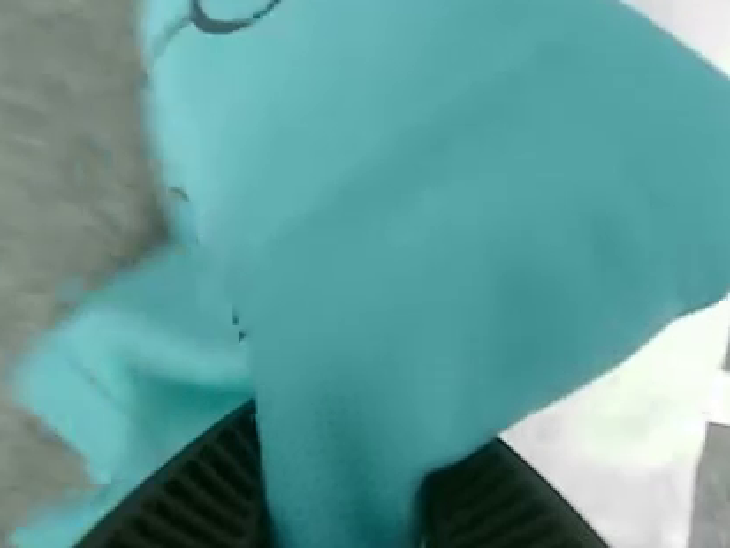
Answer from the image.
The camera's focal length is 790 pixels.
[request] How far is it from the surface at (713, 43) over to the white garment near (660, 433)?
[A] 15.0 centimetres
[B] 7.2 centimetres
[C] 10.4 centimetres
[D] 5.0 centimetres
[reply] C
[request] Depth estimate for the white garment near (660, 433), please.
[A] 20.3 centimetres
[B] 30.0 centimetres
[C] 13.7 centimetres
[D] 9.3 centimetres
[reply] A
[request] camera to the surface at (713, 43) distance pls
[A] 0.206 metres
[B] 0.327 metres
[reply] A
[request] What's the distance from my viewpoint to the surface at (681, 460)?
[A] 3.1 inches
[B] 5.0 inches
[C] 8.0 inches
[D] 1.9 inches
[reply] C
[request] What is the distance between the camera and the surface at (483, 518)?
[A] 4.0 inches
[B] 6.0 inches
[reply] A
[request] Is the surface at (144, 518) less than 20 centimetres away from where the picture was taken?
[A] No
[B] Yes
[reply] B
